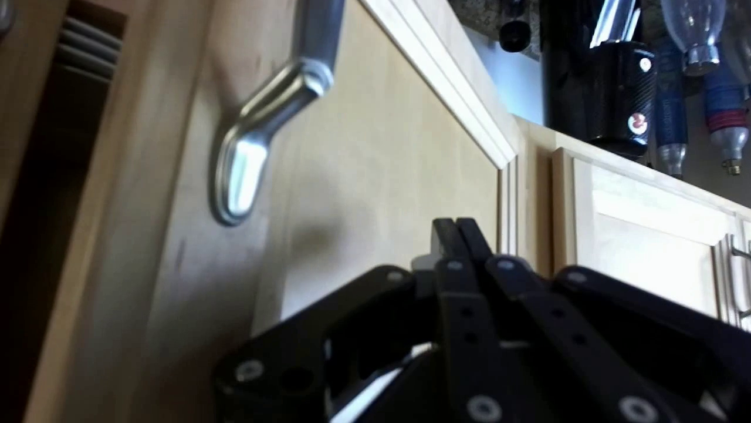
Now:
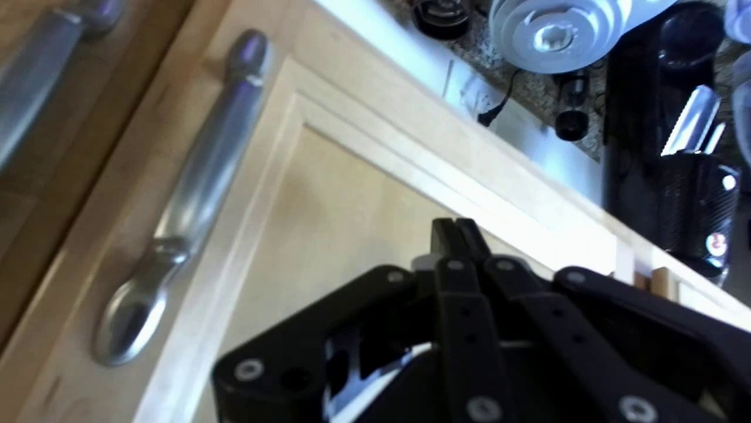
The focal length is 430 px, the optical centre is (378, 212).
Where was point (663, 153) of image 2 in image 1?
[590, 46]
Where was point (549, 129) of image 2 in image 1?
[496, 44]
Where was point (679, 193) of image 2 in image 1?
[603, 83]
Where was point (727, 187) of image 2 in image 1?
[644, 68]
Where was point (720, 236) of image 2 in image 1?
[640, 115]
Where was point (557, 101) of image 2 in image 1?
[499, 15]
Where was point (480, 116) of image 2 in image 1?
hidden
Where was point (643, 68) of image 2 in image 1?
out of view
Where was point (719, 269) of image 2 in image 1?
[644, 146]
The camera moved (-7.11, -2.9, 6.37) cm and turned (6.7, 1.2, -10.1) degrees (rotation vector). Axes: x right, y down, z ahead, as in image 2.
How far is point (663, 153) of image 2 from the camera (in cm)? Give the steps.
In image 1: (590, 46)
Lens distortion: small
With the camera's turn undone = (590, 46) rotated by (-6.7, -1.2, 10.1) degrees = (593, 139)
Shift in x = 593 - 663 = -70 px
Pixels from centre = 593 - 378 = 215 px
Depth = (focal length * move right - pixels from centre * move ahead) / shift = (430 * (-7.11) - 215 * 6.37) / (-70) = (-3057.3 - 1369.55) / (-70) = -4426.85 / (-70) = 63.2 cm
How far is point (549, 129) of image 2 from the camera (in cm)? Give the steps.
In image 1: (496, 44)
Lens distortion: small
With the camera's turn undone = (496, 44) rotated by (-6.7, -1.2, 10.1) degrees = (505, 121)
Shift in x = 505 - 549 = -44 px
Pixels from centre = 505 - 378 = 127 px
Depth = (focal length * move right - pixels from centre * move ahead) / shift = (430 * (-7.11) - 127 * 6.37) / (-44) = (-3057.3 - 808.99) / (-44) = -3866.29 / (-44) = 87.9 cm
